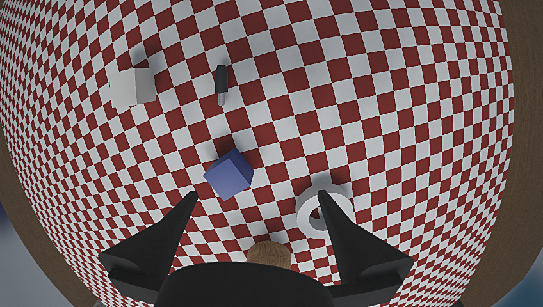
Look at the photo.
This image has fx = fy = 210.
From the viewpoint of this photo, the plug near [221, 83] is 16.1 cm away.
In the depth comparison of the cube near [132, 87] and pixel [467, 257], the closer one is the cube near [132, 87].
A string stretched from the cube near [132, 87] to the plug near [221, 83] would measure 7.6 cm.
A string stretched from the block near [229, 174] to pixel [102, 73] would measure 18.1 cm.
The block near [229, 174] lies at roughly 16.7 cm from the camera.
From the viewpoint of this photo, pixel [436, 259] is 23.9 cm away.
